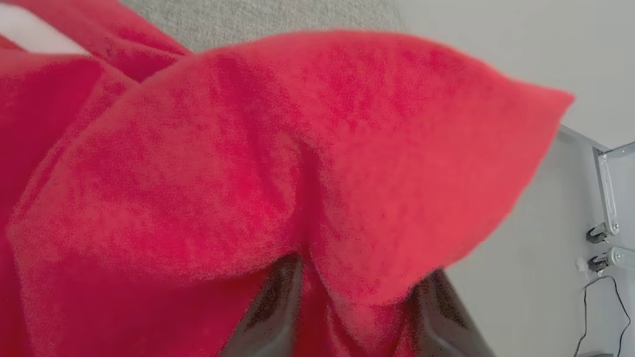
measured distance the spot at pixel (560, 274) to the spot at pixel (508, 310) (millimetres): 153
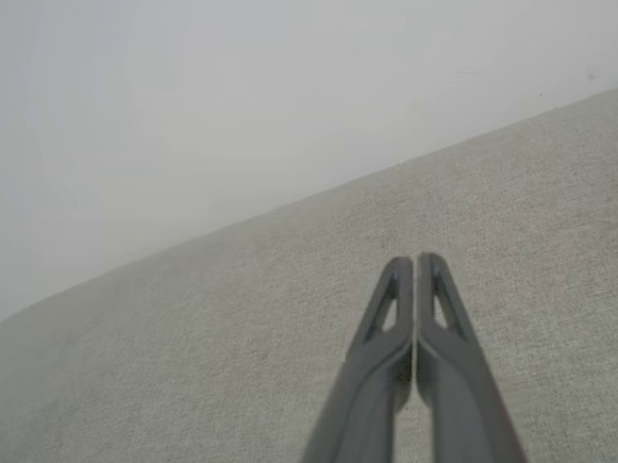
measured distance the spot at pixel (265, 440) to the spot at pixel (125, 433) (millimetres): 113
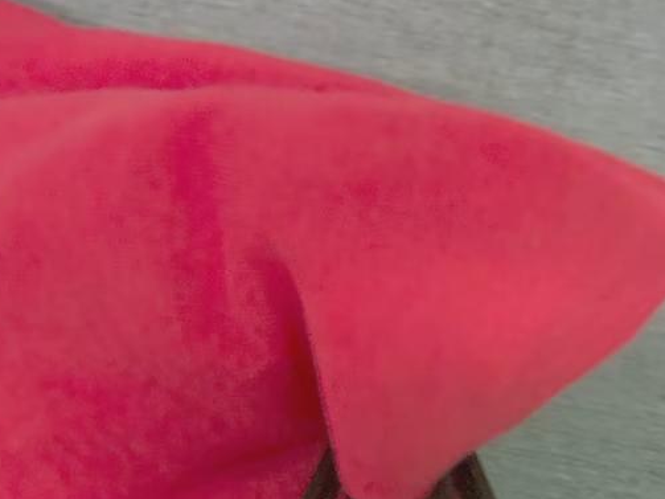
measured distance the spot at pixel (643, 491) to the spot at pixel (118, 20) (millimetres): 165
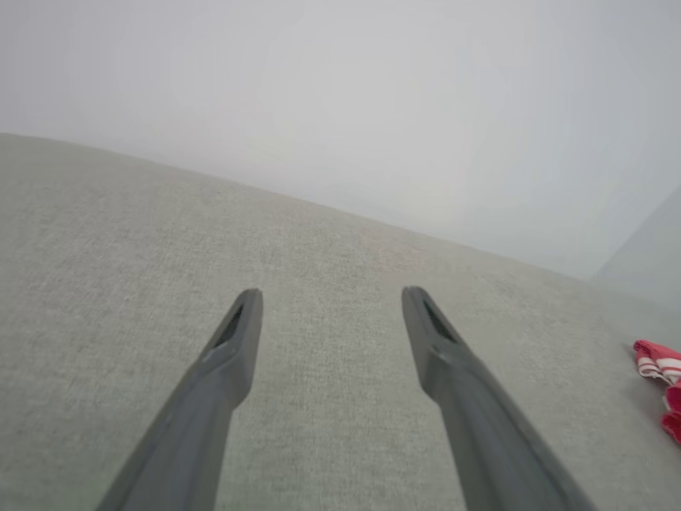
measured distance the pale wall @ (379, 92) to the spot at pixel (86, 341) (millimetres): 452
